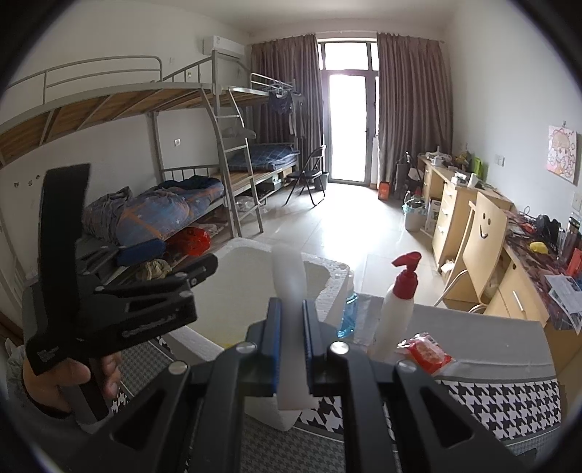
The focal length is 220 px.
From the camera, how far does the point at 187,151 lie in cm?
244.0

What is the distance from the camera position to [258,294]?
12.23 inches

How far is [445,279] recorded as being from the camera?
4.714ft

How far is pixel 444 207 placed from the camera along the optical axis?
1507mm

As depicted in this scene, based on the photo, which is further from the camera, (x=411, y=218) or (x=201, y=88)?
(x=411, y=218)

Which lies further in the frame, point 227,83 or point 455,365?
point 227,83

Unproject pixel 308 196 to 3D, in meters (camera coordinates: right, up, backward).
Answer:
(0.245, 0.736, -3.122)

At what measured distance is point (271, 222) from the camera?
2.448m

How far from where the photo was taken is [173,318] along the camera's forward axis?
112 millimetres

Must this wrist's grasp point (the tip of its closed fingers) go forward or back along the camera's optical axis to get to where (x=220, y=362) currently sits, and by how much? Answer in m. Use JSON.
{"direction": "back", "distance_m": 0.063}

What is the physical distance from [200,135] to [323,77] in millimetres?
2138

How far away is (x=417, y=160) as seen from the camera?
2766 mm

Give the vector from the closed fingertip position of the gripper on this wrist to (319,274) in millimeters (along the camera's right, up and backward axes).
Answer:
(32, 5, -129)

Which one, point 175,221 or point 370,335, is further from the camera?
point 175,221

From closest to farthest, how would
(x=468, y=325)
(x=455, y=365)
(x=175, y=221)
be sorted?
1. (x=455, y=365)
2. (x=468, y=325)
3. (x=175, y=221)

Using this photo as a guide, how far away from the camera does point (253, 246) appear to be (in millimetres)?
296

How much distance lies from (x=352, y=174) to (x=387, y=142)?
0.849 m

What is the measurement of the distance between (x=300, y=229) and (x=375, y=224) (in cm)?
84.1

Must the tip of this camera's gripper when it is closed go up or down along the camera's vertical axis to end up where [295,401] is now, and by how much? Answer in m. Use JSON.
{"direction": "down", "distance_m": 0.035}

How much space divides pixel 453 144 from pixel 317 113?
2.155 m

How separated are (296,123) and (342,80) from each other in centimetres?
111.0

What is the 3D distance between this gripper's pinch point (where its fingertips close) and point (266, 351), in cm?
5.6

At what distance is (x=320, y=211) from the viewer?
2645 millimetres

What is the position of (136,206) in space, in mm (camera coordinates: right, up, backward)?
(-938, 251, -1097)

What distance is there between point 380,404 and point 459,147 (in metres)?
3.358

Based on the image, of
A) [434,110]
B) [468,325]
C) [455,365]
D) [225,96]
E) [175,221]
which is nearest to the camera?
[455,365]

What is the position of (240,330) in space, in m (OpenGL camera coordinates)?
(-0.077, -0.126, -0.318)
